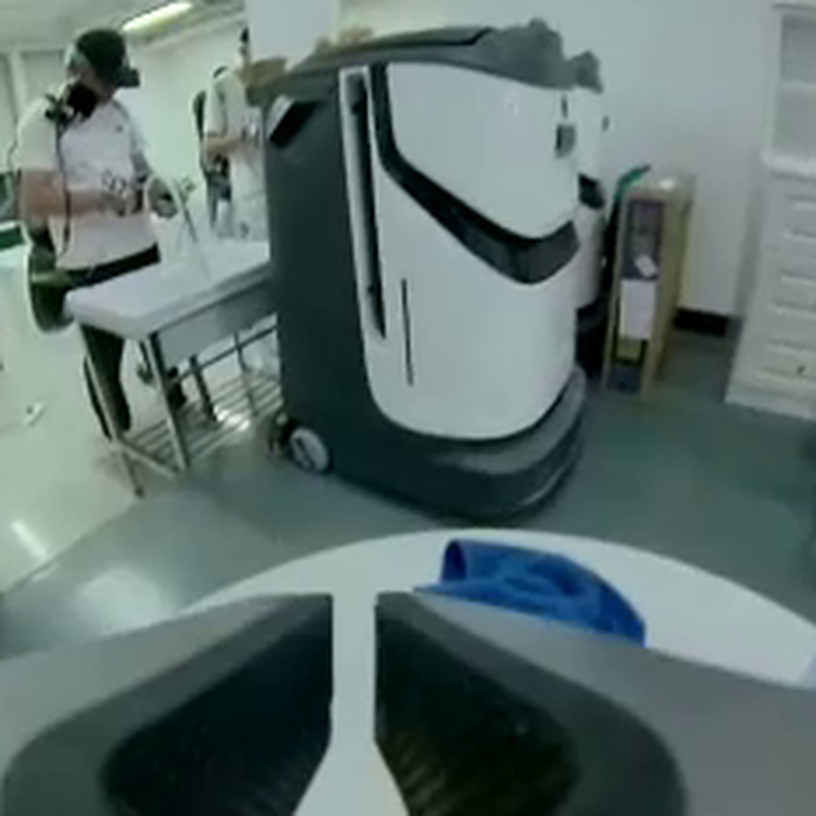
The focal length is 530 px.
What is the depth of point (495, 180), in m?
0.927
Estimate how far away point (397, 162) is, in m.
0.968
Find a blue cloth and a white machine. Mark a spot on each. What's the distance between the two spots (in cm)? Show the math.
Blue cloth: pixel (523, 579), depth ≈ 25.9 cm
White machine: pixel (415, 155), depth ≈ 94.7 cm
Difference across the image ≈ 46.2 cm
Depth difference = 94.7 - 25.9 = 68.8 cm
Total distance = sqrt(difference across the image^2 + depth difference^2) = sqrt(46.2^2 + 68.8^2) = 82.9 cm
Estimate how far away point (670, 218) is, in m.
1.324
